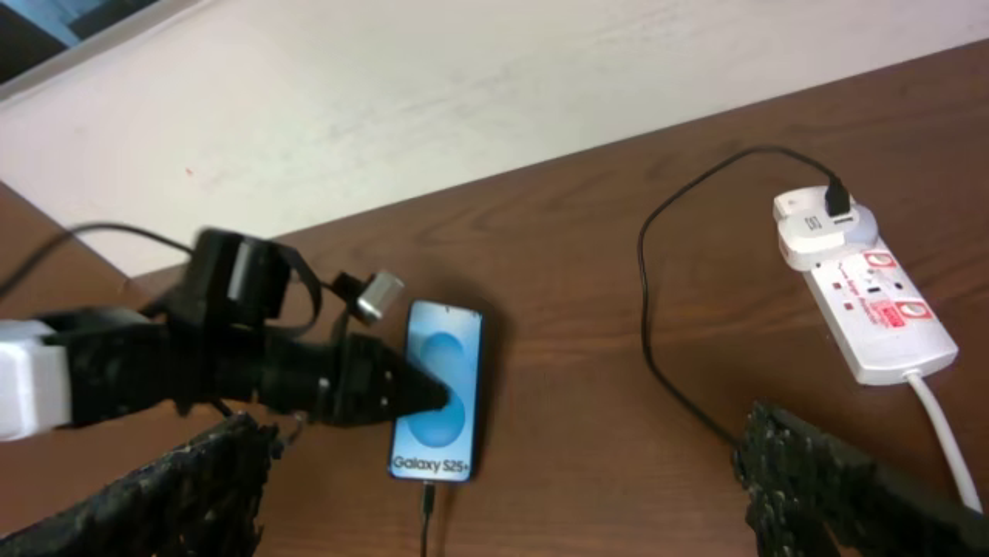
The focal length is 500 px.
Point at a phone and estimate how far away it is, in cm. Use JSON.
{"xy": [435, 433], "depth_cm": 44.4}
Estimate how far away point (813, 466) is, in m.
0.07
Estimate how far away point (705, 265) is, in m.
0.51
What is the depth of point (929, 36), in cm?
57.5
